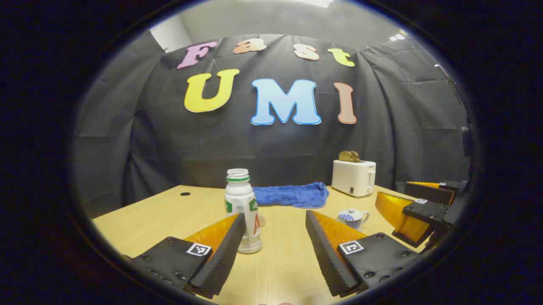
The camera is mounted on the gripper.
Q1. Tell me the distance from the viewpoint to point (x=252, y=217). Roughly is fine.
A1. about 209 millimeters

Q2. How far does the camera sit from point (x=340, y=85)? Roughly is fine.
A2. about 715 millimeters

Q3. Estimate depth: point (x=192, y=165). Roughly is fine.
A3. about 661 millimeters

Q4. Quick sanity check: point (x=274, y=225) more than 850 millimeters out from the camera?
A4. no

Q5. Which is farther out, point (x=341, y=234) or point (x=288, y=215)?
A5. point (x=288, y=215)

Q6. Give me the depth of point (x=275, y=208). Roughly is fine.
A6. about 464 millimeters

